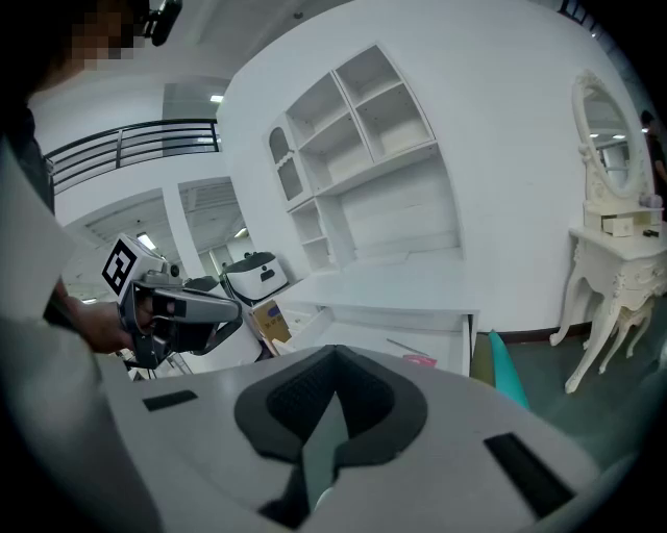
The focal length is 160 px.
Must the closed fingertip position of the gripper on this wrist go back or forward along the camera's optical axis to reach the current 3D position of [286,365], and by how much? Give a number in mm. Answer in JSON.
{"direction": "back", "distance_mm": 33}

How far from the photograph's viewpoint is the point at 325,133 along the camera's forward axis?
2.437 feet

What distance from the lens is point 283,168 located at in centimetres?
95.8

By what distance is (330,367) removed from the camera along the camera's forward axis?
0.316 ft

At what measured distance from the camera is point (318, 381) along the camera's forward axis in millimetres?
81

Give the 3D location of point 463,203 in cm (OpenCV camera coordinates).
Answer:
(52.1, -26.1, 51.0)

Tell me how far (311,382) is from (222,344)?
1.375 metres

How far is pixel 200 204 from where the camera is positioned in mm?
2401

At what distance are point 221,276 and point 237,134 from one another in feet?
6.123

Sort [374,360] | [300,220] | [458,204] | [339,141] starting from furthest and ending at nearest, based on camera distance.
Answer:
[300,220] > [339,141] > [458,204] > [374,360]

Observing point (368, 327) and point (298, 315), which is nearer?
point (368, 327)

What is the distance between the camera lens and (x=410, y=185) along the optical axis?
79.4 centimetres

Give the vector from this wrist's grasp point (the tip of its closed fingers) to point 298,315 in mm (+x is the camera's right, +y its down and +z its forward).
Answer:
(-198, 219, 745)

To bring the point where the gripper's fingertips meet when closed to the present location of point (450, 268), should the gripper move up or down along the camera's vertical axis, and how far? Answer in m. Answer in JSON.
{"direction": "up", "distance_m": 0.051}

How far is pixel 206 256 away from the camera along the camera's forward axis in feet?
17.773

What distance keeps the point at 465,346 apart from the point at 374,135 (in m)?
0.977

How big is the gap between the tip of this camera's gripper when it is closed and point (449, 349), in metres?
0.477

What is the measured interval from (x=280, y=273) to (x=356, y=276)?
1.083m

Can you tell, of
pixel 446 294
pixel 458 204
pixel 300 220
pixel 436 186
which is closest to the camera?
pixel 446 294

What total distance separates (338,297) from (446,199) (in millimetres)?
769

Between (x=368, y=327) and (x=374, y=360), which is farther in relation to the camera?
(x=368, y=327)

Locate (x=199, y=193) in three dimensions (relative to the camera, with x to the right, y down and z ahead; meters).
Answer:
(-2.256, -1.245, 1.995)

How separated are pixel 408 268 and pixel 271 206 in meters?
1.535

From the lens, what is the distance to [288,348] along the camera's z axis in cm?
47.0

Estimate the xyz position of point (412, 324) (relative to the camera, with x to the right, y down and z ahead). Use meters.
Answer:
(0.273, 0.201, 0.508)

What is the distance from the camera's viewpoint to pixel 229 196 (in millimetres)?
2719

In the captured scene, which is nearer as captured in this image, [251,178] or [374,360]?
[374,360]
